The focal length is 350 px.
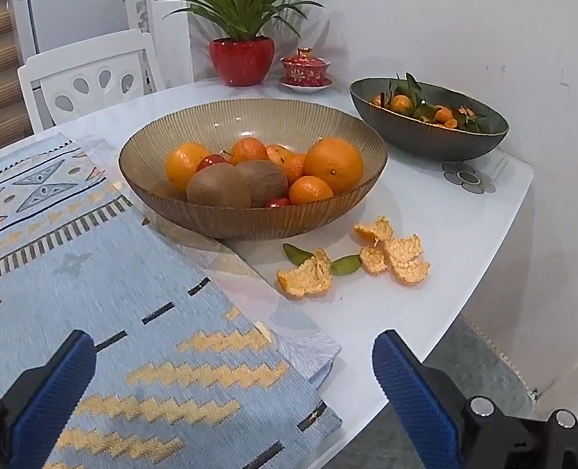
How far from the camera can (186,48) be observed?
2.578 feet

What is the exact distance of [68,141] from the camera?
498mm

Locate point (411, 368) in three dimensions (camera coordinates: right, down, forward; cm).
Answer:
(3.7, 3.8, 9.1)

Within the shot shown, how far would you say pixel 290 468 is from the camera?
0.164 meters

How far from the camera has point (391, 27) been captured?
0.598 metres

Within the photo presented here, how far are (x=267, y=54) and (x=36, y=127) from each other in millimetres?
578

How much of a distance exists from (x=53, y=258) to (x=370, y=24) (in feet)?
2.326

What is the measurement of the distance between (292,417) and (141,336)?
11.5 cm

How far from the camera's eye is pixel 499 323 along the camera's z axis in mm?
686

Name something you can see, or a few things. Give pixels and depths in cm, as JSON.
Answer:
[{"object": "tan bowl", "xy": [254, 221], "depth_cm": 25.2}, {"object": "dark bowl", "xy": [428, 142], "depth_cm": 42.6}]

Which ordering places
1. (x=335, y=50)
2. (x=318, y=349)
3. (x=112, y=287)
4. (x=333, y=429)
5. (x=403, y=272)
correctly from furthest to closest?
(x=335, y=50) → (x=403, y=272) → (x=112, y=287) → (x=318, y=349) → (x=333, y=429)

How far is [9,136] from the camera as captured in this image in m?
1.368

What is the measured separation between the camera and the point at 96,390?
178mm

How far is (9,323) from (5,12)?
187.8 centimetres

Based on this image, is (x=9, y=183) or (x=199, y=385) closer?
(x=199, y=385)

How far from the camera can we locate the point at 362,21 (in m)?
0.633

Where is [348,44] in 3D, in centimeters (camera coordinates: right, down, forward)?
(14.8, -42.0, 68.5)

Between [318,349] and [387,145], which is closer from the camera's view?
[318,349]
